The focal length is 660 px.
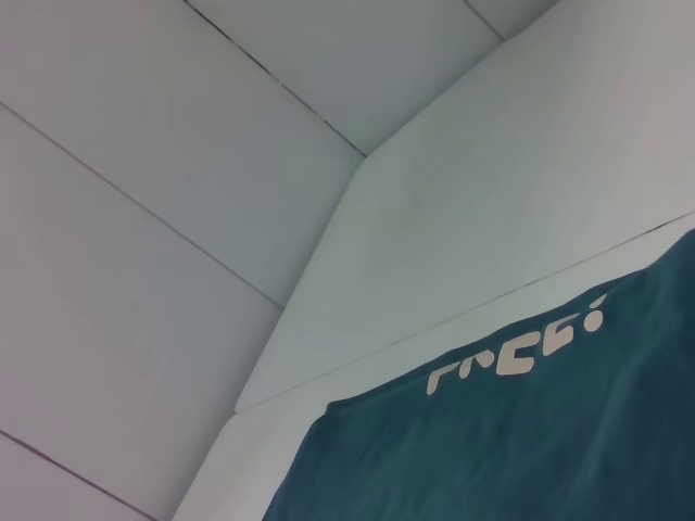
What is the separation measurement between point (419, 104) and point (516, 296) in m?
0.71

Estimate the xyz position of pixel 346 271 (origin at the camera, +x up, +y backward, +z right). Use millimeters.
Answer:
(-13, -948, -10)

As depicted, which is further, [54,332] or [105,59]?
[105,59]

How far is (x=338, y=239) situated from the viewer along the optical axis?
3.614 ft

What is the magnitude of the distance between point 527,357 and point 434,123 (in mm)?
671

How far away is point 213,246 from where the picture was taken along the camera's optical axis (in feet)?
3.56

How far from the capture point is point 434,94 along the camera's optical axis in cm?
114.2

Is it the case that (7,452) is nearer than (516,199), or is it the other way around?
(516,199)

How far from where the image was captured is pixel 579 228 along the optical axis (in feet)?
1.71

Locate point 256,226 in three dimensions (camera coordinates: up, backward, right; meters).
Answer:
(0.063, -1.144, -0.169)

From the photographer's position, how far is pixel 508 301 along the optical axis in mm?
535

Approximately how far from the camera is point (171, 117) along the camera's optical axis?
1103 mm

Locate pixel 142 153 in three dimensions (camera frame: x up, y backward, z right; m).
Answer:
(0.175, -1.062, -0.339)

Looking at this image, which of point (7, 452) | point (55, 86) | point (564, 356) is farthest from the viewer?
point (55, 86)

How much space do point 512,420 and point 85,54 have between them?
35.97 inches

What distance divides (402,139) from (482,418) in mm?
784

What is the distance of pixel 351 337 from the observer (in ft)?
2.54

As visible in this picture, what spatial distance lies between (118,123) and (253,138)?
23.3 cm

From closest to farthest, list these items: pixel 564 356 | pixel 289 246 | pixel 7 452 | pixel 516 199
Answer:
1. pixel 564 356
2. pixel 516 199
3. pixel 7 452
4. pixel 289 246

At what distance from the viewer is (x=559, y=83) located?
74.7 cm

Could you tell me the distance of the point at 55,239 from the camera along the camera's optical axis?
37.37 inches

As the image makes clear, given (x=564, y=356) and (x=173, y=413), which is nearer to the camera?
(x=564, y=356)

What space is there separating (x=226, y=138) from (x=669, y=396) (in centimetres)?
94.3
